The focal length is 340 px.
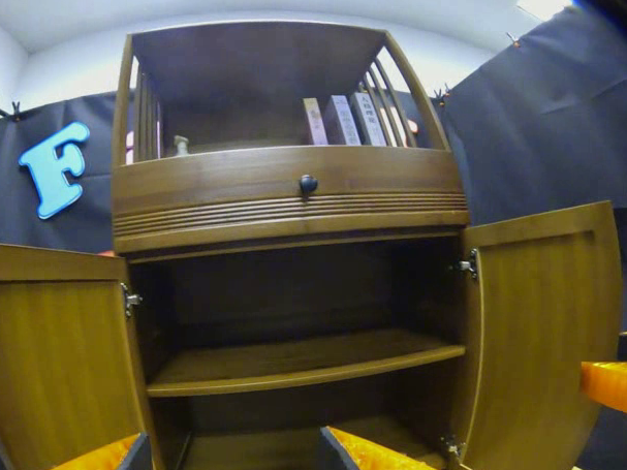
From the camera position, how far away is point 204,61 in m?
0.639

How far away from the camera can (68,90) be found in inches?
35.23

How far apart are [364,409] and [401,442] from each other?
8.65 inches

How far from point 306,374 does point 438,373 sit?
30.5 cm

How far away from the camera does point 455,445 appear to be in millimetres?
447

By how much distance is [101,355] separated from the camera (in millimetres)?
283

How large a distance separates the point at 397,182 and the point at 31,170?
1013mm

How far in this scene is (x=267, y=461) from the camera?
518 mm

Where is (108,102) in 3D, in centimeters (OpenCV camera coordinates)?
(-62.4, -53.9, 86.7)

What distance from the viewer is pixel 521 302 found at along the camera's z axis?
36.9 centimetres

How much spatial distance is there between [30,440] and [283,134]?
2.912ft

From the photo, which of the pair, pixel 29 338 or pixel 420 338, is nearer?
pixel 29 338

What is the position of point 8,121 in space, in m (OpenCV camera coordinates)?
(-1.003, -0.544, 0.734)

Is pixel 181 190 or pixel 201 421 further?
pixel 201 421

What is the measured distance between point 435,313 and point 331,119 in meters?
0.530

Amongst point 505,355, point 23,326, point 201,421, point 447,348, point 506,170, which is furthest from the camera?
point 506,170

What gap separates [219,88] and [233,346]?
72.2 cm

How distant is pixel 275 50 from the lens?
0.646 metres

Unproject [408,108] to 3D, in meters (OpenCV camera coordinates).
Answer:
(0.409, -0.591, 1.239)

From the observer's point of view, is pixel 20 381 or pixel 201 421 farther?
pixel 201 421

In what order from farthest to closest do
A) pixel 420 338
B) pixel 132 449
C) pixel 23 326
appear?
pixel 420 338 → pixel 23 326 → pixel 132 449

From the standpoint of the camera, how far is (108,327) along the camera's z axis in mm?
312

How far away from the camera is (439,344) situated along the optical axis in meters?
0.518
